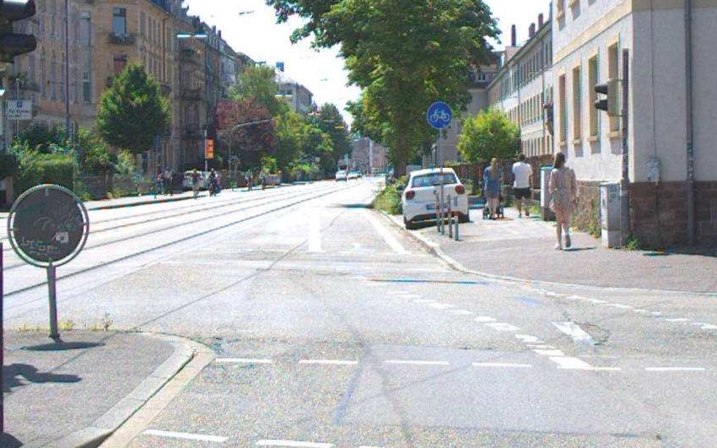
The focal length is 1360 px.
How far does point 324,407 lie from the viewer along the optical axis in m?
9.03

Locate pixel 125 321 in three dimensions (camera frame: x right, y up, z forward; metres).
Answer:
(-2.30, -0.91, 13.59)

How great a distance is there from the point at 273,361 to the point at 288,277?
851 centimetres

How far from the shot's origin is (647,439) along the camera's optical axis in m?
8.05

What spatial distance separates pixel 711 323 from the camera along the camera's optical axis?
13.5m

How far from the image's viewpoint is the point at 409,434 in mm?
8145

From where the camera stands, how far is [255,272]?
66.9 ft

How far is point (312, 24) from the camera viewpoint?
211 feet

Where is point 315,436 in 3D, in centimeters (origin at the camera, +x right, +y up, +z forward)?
(-26, -119, 807)

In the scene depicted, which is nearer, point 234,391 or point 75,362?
point 234,391

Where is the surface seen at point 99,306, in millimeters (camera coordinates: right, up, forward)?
(-2893, -879, 15431)

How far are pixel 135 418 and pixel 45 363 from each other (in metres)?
2.31

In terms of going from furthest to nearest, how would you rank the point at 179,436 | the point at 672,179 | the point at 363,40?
the point at 363,40, the point at 672,179, the point at 179,436

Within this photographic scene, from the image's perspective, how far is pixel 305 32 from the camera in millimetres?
64356

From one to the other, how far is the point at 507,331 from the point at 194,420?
197 inches

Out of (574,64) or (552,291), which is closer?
(552,291)

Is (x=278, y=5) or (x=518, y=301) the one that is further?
(x=278, y=5)

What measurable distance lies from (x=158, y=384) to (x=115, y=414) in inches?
52.5

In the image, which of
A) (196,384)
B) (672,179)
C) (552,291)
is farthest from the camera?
(672,179)

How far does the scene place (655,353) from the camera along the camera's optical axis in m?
11.9

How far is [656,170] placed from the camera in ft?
75.1

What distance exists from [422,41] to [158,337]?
40129 mm

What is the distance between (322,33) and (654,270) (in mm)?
46836
